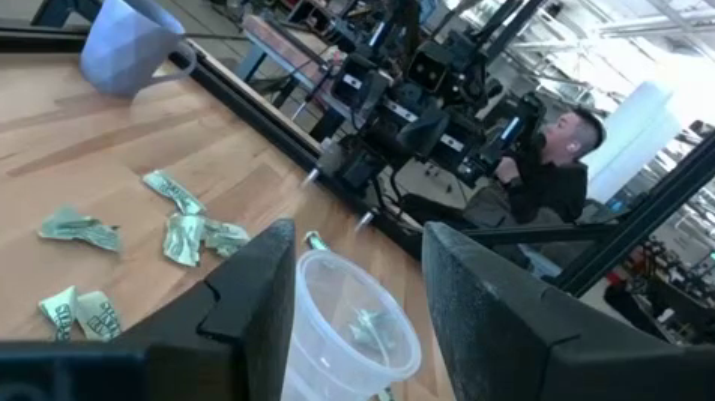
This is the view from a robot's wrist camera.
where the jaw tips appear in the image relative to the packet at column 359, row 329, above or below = above
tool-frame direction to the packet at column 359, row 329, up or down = down
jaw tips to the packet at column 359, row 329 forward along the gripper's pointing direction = 218 millimeters
